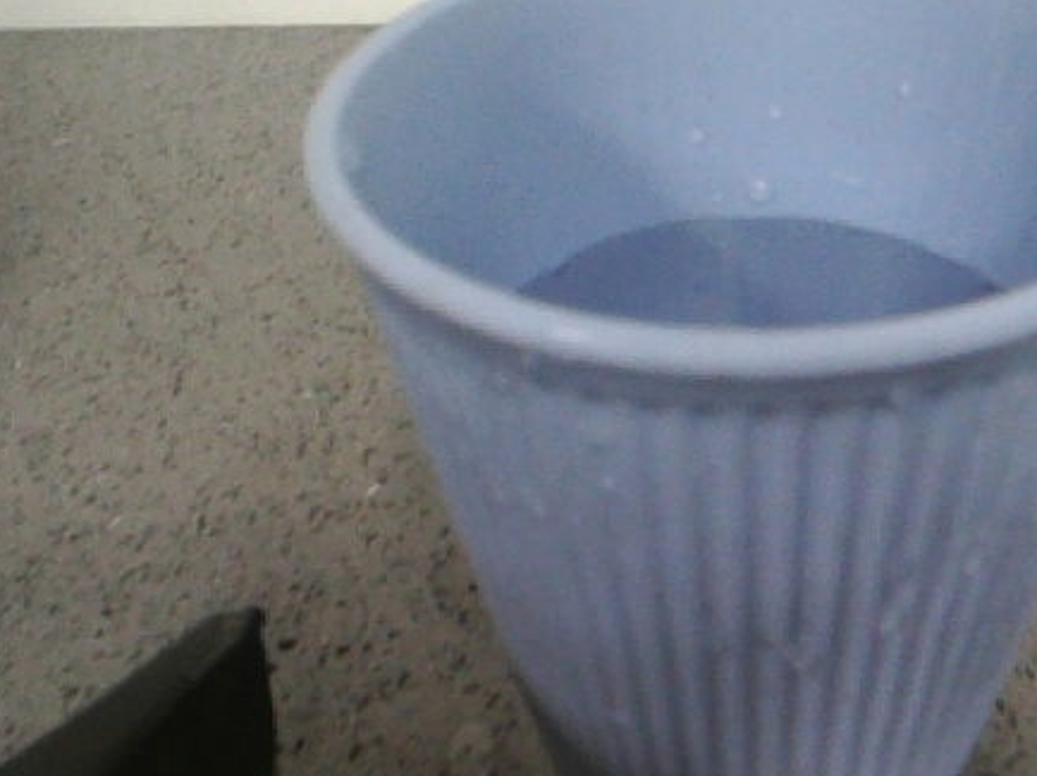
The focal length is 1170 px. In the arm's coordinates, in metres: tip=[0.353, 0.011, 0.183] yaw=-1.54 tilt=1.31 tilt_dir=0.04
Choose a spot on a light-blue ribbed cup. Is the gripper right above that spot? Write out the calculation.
Light-blue ribbed cup: pixel (794, 533)
Going straight down, the gripper lands at: (694, 729)
Error right in the picture: about 0.011 m
Error up in the picture: about -0.010 m (as if seen from straight overhead; perspective puts the point's pixel above the landing spot)
Picture right, in the arm's axes = (cos(yaw), sin(yaw)) = (cos(-1.54), sin(-1.54)) = (0.031, -1.000)
Picture up, in the arm's axes = (-sin(yaw), cos(yaw)) = (1.000, 0.031)
Move = error right * picture right + error up * picture up = 0.011 * (0.031, -1.000) + (-0.010) * (1.000, 0.031) = (-0.010, -0.011) m
Goal = tip + move = (0.353, 0.011) + (-0.010, -0.011) = (0.343, 0.000) m
Length of the move = sqrt((-0.010)^2 + (-0.011)^2) = 0.015 m
Lined up (within 0.02 m)? 0.015 < 0.02, so yes
